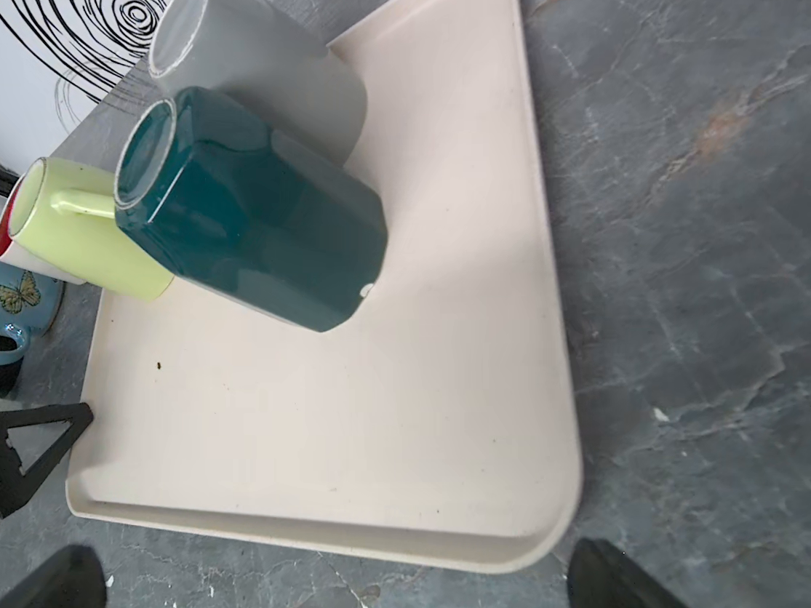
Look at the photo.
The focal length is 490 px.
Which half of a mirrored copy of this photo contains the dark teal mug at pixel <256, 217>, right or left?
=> right
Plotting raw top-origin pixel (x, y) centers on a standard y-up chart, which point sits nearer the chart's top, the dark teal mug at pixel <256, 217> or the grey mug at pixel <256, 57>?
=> the dark teal mug
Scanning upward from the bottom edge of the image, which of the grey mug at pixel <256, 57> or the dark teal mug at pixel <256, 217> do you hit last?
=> the grey mug
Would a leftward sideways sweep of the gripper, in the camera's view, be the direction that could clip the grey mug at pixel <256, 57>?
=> yes
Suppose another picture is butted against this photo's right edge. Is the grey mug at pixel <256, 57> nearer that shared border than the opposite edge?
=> no
